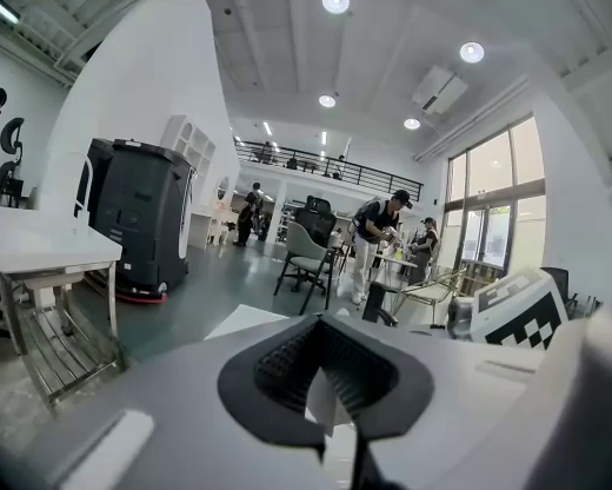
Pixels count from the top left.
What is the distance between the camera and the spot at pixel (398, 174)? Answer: 5.817 metres, roughly.
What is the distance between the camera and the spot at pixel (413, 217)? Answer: 5.719 metres, roughly.
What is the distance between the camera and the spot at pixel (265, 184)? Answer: 5.921 metres, roughly.
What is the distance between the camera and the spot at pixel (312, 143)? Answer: 6.711 metres, roughly.
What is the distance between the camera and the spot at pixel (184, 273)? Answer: 1.394 metres, roughly.
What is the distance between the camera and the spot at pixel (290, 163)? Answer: 6.107 metres, roughly.
